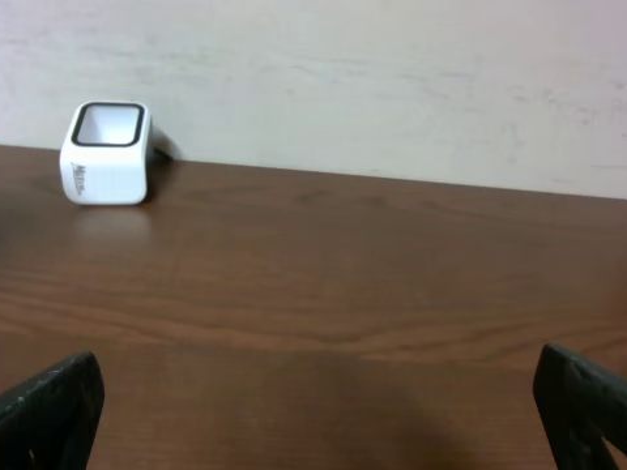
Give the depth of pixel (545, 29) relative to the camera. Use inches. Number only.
20.4
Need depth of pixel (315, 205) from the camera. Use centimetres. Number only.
52.2
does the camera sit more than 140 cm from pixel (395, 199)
no
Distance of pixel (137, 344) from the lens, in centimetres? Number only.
31.1
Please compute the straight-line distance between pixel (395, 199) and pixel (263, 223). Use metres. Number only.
0.185
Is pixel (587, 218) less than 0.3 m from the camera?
no
